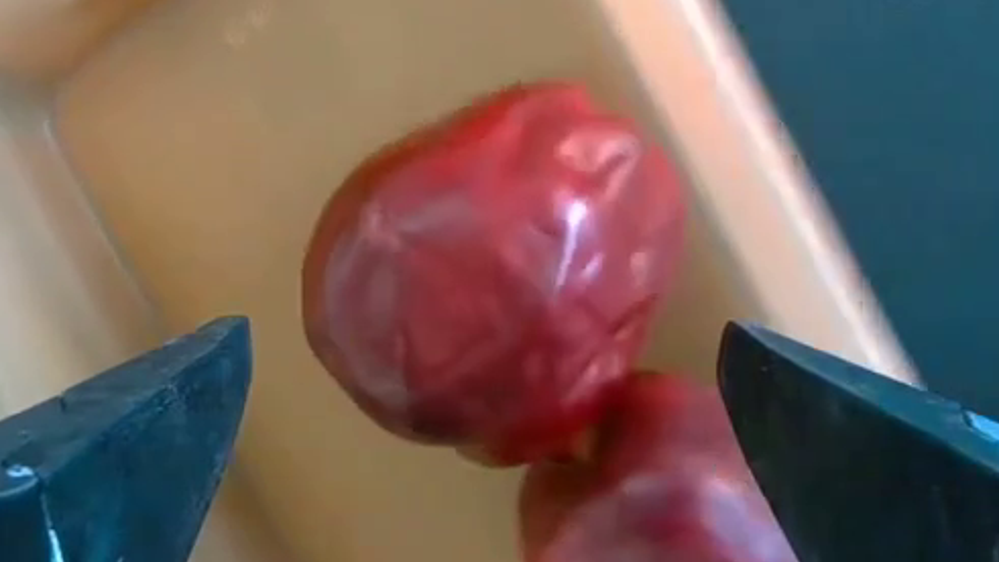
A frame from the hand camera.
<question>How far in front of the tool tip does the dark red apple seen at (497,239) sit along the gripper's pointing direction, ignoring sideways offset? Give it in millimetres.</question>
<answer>Roughly 33 millimetres ahead of the tips.</answer>
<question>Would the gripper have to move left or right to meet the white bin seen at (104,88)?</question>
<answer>The answer is left.</answer>
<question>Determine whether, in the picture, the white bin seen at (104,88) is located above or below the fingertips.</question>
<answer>The white bin seen at (104,88) appears above the fingertips in the picture.</answer>
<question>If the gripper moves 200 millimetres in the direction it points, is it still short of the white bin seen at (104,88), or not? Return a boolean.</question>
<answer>False</answer>
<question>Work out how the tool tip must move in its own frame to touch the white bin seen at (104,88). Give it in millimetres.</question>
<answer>You'd move 119 millimetres left, 27 millimetres up and 125 millimetres forward.</answer>
